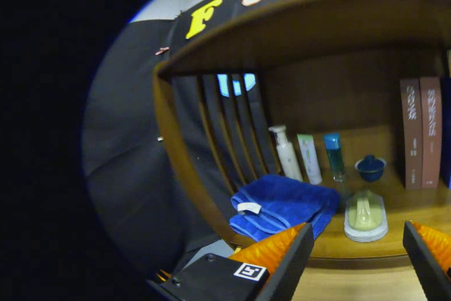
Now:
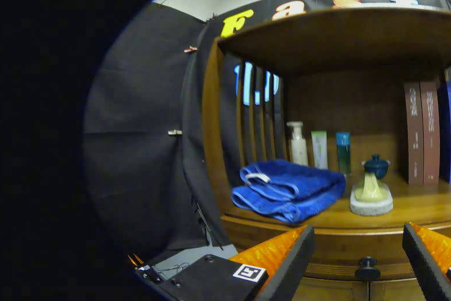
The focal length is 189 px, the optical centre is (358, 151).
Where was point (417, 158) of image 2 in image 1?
[415, 165]
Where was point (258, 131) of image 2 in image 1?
[239, 145]
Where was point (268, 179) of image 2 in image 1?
[260, 208]
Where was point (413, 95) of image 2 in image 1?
[411, 94]
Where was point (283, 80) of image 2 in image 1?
[257, 76]
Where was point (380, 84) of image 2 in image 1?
[370, 69]
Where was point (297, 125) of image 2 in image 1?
[280, 130]
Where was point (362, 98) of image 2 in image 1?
[350, 87]
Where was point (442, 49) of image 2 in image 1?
[447, 34]
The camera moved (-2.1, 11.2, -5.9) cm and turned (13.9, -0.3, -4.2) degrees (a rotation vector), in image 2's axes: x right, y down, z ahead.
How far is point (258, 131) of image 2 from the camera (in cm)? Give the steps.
Match in image 1: (239, 145)
Lens distortion: too large to triangulate
Estimated depth ≈ 42.7 cm
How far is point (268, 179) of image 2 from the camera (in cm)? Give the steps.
Match in image 1: (260, 208)
Lens distortion: too large to triangulate
Estimated depth ≈ 31.8 cm
